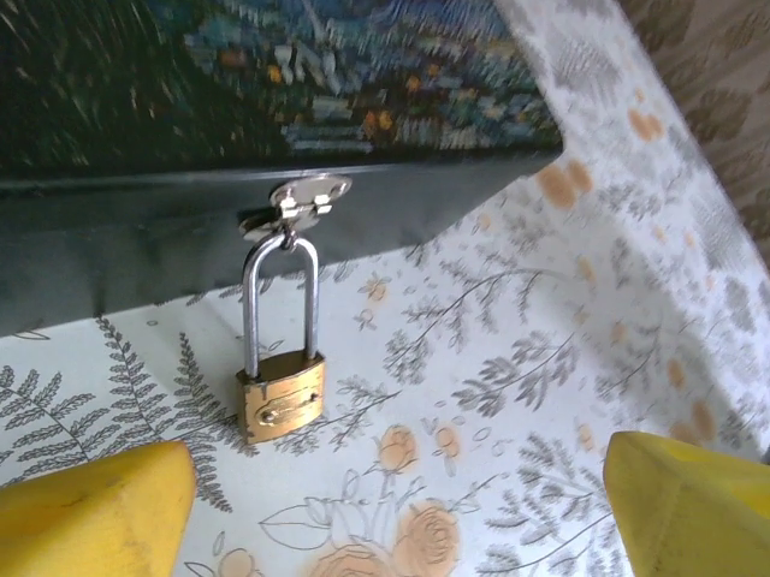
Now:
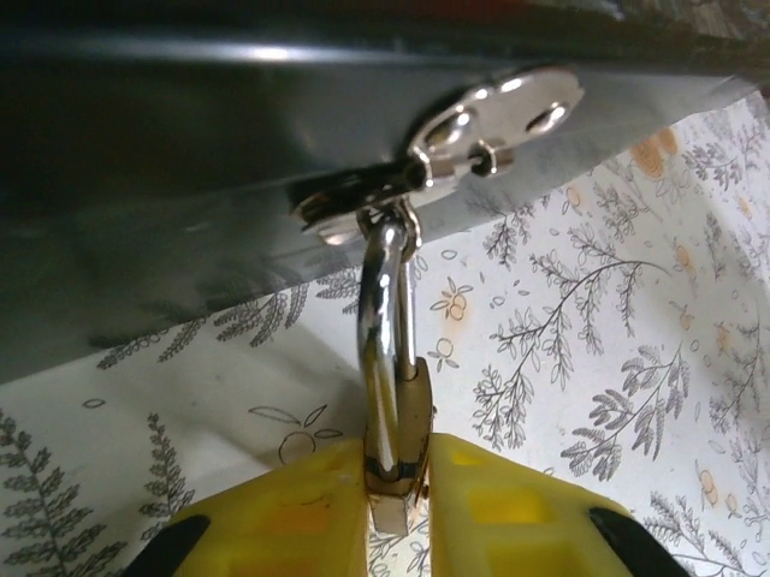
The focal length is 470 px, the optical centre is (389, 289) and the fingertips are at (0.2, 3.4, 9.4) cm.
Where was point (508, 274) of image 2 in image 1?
[420, 273]
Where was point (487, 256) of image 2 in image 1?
[404, 260]
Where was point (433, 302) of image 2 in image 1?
[360, 287]
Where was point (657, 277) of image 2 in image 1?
[556, 283]
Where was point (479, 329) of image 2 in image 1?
[394, 307]
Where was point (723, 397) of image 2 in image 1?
[611, 376]
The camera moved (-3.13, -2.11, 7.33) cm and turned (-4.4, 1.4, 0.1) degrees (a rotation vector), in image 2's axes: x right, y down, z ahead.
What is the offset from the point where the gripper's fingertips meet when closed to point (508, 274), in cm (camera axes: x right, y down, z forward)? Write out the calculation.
In image 1: (420, 273)
Lens distortion: small
With the camera's turn undone = (420, 273) rotated by (4.4, -1.4, -0.1) degrees = (409, 237)
Shift in x = 409 - 508 = -99 px
Pixels from centre = 409 - 389 = 20 px
Depth = (focal length * move right - pixels from centre * move ahead) / shift = (470 * (-3.13) - 20 * 7.33) / (-99) = (-1471.1 - 146.6) / (-99) = -1617.7 / (-99) = 16.3 cm
Right of the camera = (x - centre x) * depth / focal length = (508 - 389) * 16.3 / 470 = 4.1 cm
Down from the camera = (y - centre y) * depth / focal length = (274 - 289) * 16.3 / 470 = -0.5 cm
From the fingertips = (right, down, depth) - fingertips = (4.1, -0.5, 16.3) - (0.2, 3.4, 9.4) = (3.9, -3.9, 6.9) cm
Between the fingers? no
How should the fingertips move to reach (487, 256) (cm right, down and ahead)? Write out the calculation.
In image 1: (404, 260)
Lens distortion: small
With the camera's turn undone = (404, 260) rotated by (4.4, -1.4, -0.1) degrees = (392, 224)
Shift in x = 392 - 487 = -95 px
Pixels from centre = 392 - 389 = 3 px
Depth = (focal length * move right - pixels from centre * move ahead) / shift = (470 * (-3.13) - 3 * 7.33) / (-95) = (-1471.1 - 21.99) / (-95) = -1493.09 / (-95) = 15.7 cm
Right of the camera = (x - centre x) * depth / focal length = (487 - 389) * 15.7 / 470 = 3.3 cm
Down from the camera = (y - centre y) * depth / focal length = (256 - 289) * 15.7 / 470 = -1.1 cm
From the fingertips = (right, down, depth) - fingertips = (3.3, -1.1, 15.7) - (0.2, 3.4, 9.4) = (3.1, -4.5, 6.3) cm
Between the fingers? no
